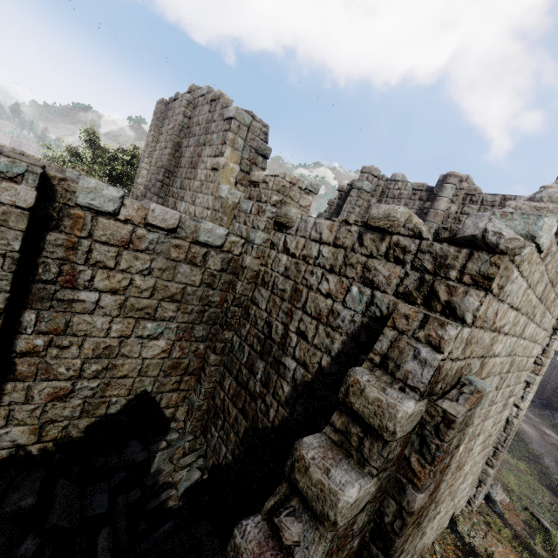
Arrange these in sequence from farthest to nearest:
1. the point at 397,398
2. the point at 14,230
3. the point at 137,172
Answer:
1. the point at 137,172
2. the point at 14,230
3. the point at 397,398

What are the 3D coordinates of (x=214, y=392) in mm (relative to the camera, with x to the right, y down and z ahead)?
(-1696, 3011, 7383)

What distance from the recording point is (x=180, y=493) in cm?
618

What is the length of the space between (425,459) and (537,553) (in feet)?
36.5

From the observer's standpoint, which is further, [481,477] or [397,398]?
[481,477]

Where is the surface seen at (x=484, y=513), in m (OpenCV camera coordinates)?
(7.44, 8.48, 10.11)

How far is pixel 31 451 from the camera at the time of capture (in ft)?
18.2

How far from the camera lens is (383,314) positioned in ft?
14.4

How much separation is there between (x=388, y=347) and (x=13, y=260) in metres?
5.58

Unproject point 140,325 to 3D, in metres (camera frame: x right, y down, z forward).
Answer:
(-3.00, 1.01, 6.06)

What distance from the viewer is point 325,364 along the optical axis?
4992mm

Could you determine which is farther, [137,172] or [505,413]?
[137,172]

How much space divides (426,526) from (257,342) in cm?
639

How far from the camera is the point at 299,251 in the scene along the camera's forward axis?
6.06 metres

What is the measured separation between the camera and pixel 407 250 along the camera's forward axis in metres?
4.29

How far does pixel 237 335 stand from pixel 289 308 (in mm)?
1949

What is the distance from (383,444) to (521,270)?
3338mm

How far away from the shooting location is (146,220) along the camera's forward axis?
546cm

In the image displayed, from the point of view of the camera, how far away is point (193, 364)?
7.24 metres

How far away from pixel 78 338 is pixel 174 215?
9.95ft

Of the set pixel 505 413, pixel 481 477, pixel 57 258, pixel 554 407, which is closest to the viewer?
pixel 57 258

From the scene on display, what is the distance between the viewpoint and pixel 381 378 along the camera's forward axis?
344 centimetres

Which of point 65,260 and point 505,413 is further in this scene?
point 505,413
